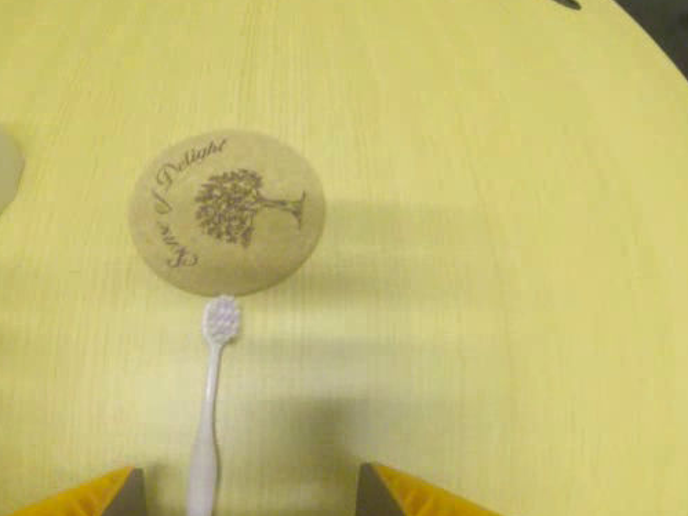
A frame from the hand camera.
From the lens, the point at 101,327 is about 193 mm away.
The picture puts the point at 488,320 at a depth of 222 mm.
Comparing the point at 525,28 and the point at 505,144, the more distant object is the point at 525,28.
The estimated depth of the point at 91,443 from the camera is 167 mm.
The point at 104,160 lies at a distance from the point at 488,320 of about 236 mm.
The estimated depth of the point at 104,160 from the camera is 238 mm.
The camera sees the point at 366,221 at a depth of 238 mm.
